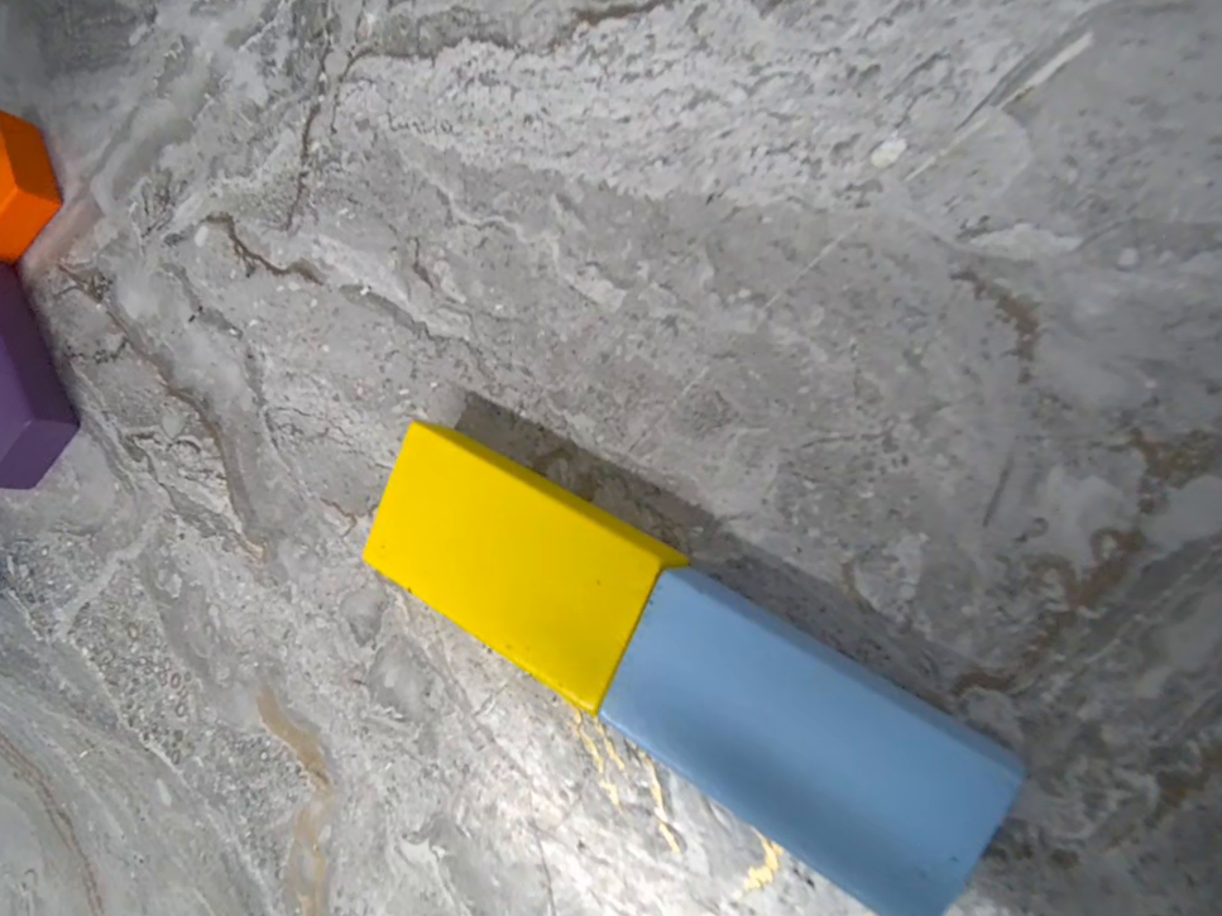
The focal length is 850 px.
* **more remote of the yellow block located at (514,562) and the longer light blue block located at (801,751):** The yellow block.
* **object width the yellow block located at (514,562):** 1.3 inches.
